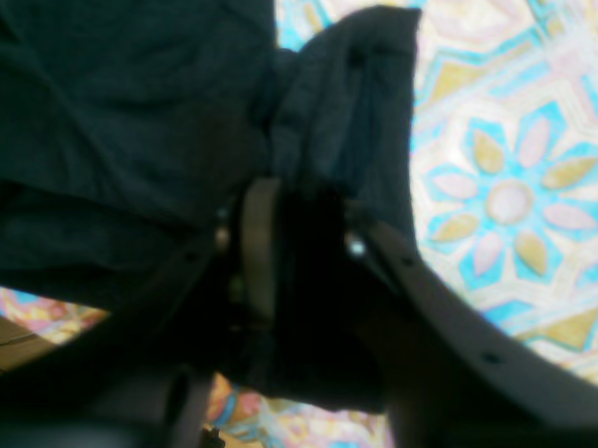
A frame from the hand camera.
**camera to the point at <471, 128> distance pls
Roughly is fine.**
14 centimetres

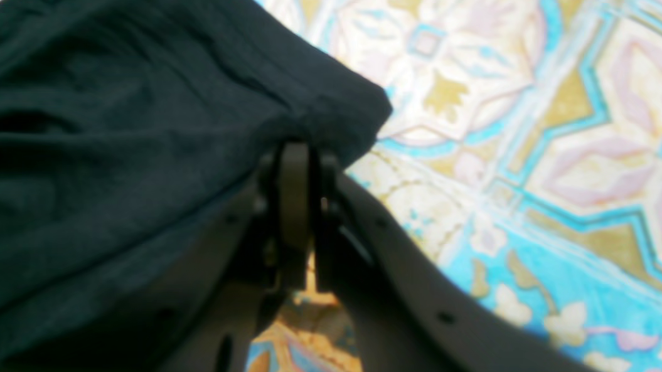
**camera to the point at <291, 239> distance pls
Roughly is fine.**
10 centimetres

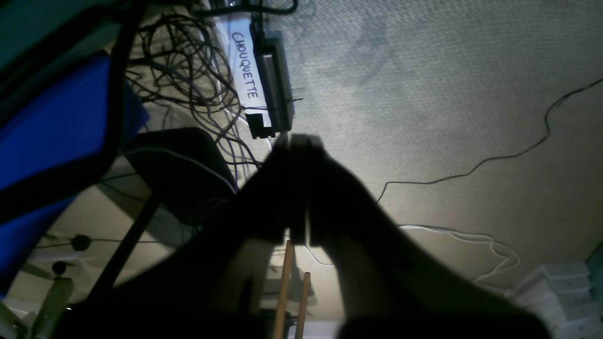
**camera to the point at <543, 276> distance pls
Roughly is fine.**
99 centimetres

